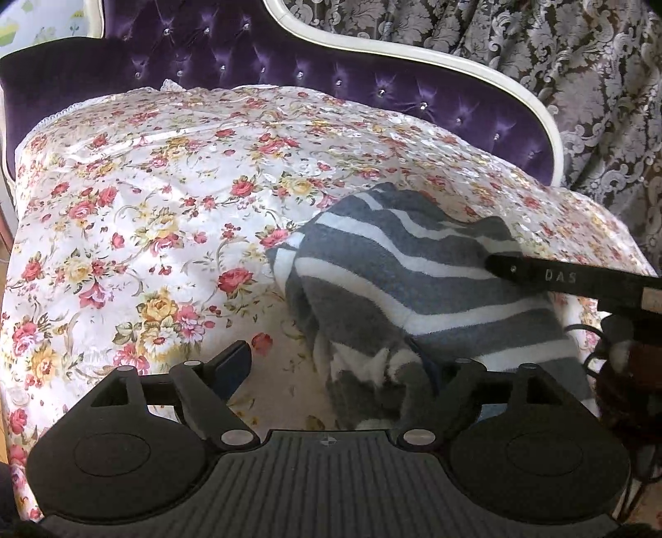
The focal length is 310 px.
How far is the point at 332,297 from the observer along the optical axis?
153mm

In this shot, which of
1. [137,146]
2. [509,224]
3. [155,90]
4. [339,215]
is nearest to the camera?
[339,215]

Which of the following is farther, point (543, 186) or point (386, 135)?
point (543, 186)

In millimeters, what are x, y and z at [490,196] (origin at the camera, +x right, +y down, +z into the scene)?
(221, -107, 368)

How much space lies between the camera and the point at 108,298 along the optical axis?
0.535 feet

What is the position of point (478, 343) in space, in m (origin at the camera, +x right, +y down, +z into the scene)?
(0.075, 0.033, 0.137)

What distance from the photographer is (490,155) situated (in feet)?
1.856

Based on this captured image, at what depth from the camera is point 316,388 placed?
0.143 metres

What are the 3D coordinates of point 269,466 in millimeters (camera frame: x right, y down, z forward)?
(-11, 38, 52)

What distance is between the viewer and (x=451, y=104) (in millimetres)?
548

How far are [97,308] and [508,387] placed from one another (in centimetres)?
21.7

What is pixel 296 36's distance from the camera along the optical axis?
1.803 ft

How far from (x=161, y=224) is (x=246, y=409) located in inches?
6.52

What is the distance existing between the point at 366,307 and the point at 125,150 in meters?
0.327

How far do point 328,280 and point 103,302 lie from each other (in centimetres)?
14.5

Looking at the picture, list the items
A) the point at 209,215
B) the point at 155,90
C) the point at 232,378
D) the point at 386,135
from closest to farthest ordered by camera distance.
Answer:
the point at 232,378, the point at 209,215, the point at 386,135, the point at 155,90

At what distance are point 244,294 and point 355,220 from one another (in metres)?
0.085

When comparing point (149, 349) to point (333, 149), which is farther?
point (333, 149)

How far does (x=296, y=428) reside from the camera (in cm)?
12.5

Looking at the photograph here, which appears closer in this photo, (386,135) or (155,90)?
(386,135)

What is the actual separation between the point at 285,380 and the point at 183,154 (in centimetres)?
26.1

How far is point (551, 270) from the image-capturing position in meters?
0.147

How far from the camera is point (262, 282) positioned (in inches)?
7.59
